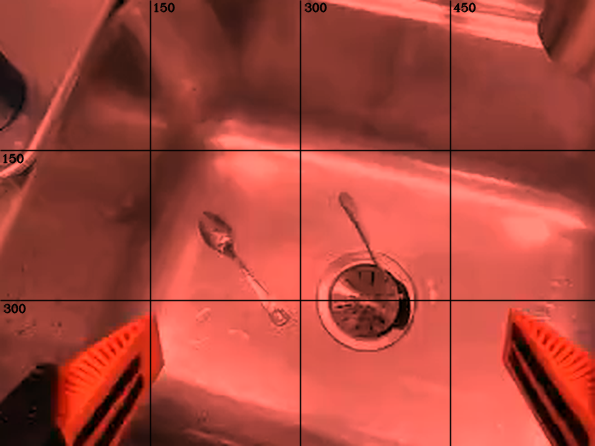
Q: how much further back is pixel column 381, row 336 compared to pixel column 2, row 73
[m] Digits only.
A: 0.161
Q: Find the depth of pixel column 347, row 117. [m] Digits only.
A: 0.488
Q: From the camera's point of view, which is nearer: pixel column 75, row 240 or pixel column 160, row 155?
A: pixel column 75, row 240
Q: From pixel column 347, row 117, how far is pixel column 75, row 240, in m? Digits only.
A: 0.299
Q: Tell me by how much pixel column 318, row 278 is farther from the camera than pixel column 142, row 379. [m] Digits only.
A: 0.331
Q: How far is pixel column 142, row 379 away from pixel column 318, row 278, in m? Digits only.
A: 0.342
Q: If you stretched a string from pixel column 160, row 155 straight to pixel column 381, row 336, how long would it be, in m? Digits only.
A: 0.314
